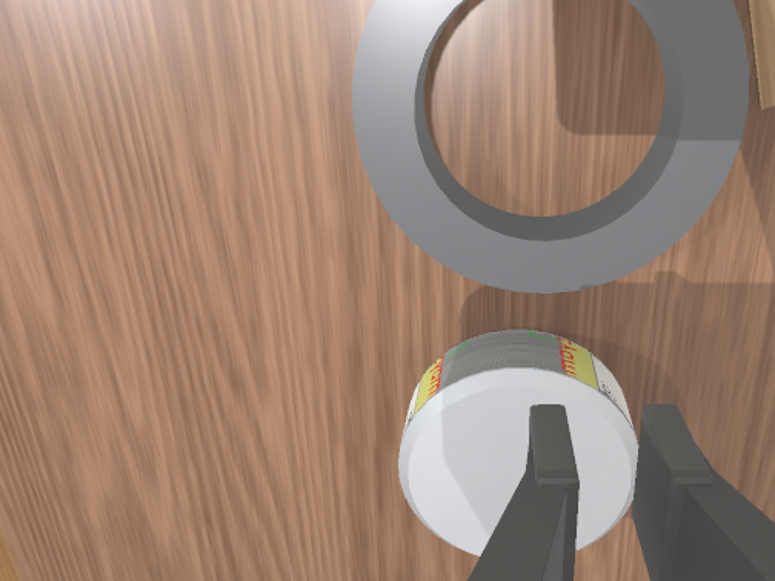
**I'd like the distance from the camera to the can.**
around 22.0 centimetres

**Is pixel (348,223) or the roll of tape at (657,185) nearer my end effector?**
the roll of tape

**Sideways, where's the can compared to the fingertips?**
left: 1.9 centimetres

